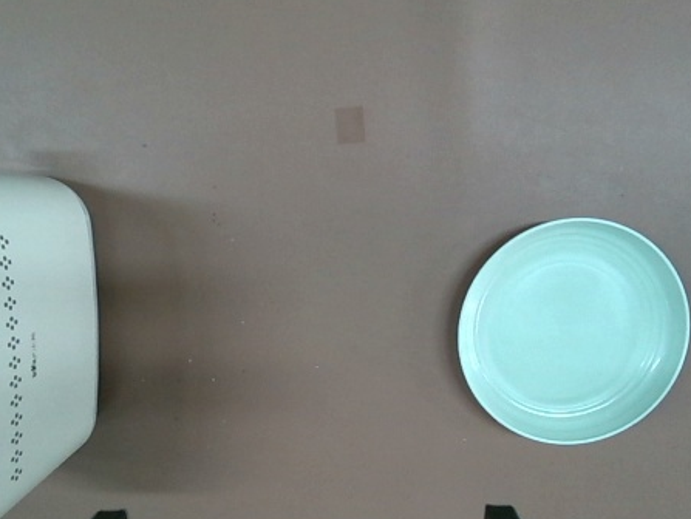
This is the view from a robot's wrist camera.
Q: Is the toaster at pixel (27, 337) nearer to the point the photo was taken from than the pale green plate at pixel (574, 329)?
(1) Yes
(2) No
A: 1
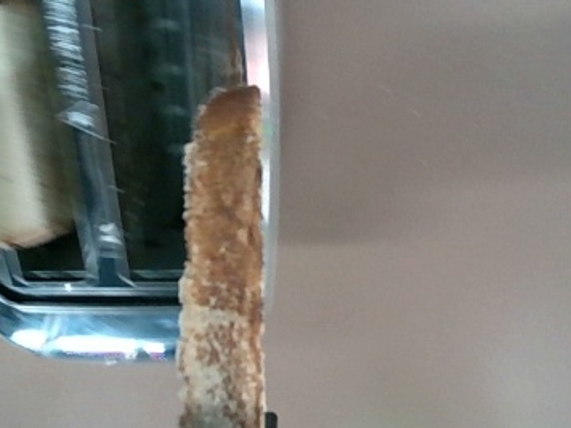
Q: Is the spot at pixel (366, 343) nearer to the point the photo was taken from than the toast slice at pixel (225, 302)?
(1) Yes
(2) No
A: 2
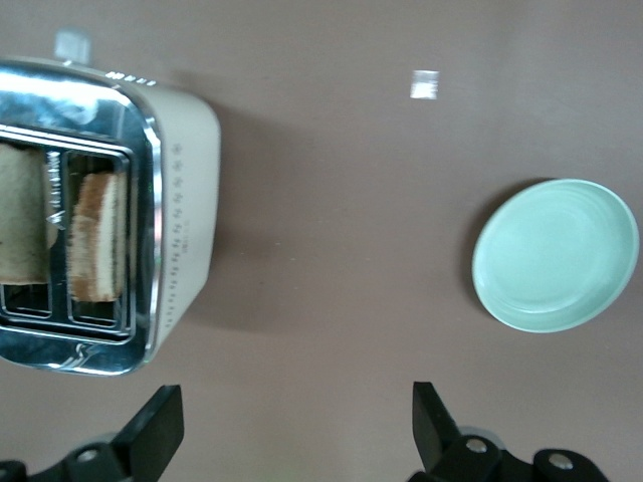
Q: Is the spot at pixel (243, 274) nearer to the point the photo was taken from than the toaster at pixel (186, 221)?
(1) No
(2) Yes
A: 1
